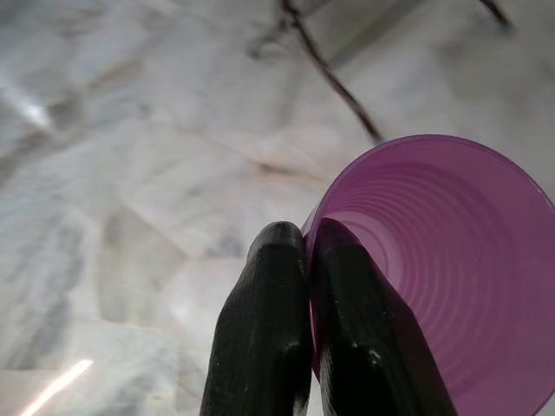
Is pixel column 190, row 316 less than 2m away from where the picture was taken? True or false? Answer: True.
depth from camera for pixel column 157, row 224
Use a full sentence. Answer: In this image, the depth of pixel column 157, row 224 is roughly 0.985m.
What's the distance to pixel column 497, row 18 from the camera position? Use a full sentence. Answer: By my estimate, pixel column 497, row 18 is 0.988m from the camera.
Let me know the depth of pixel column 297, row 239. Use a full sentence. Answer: From where the picture was taken, pixel column 297, row 239 is about 0.078m away.
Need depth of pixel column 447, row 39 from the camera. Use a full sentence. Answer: The scene depth at pixel column 447, row 39 is 1.001m.
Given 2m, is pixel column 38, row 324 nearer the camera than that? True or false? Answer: True.
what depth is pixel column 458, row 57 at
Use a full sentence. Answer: The camera sees pixel column 458, row 57 at a depth of 0.959m.
